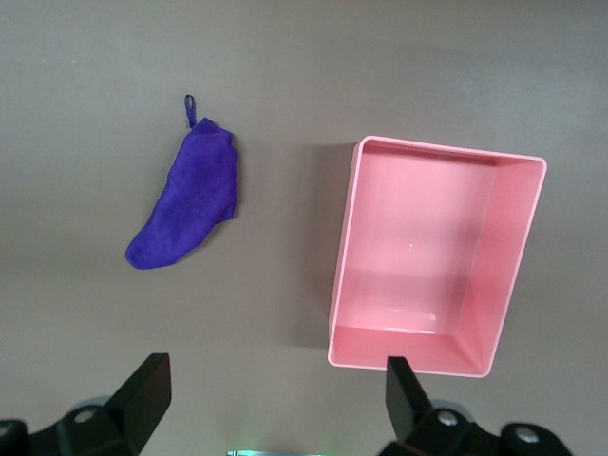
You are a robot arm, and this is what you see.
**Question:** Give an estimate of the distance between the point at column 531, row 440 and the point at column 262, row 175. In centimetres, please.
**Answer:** 49.4 cm

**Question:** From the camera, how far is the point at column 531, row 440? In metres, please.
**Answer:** 0.092 m

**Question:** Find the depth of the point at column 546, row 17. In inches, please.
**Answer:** 19.9 in

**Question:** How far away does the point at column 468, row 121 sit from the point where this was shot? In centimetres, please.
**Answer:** 53.9 cm

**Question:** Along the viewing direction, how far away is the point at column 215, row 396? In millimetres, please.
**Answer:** 650 mm

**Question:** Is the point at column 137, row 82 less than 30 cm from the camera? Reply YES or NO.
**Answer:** NO

